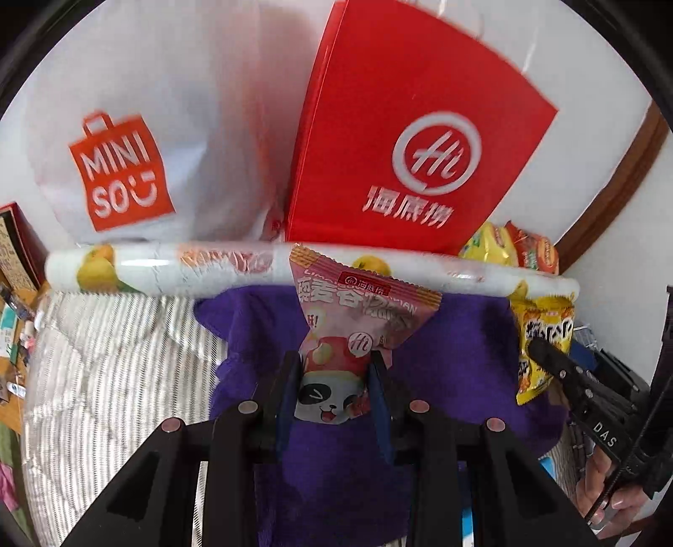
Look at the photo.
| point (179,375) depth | 0.178 m |
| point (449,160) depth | 0.192 m |
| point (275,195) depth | 0.255 m |
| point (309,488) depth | 0.150 m |
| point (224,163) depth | 0.163 m |
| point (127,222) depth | 0.158 m |
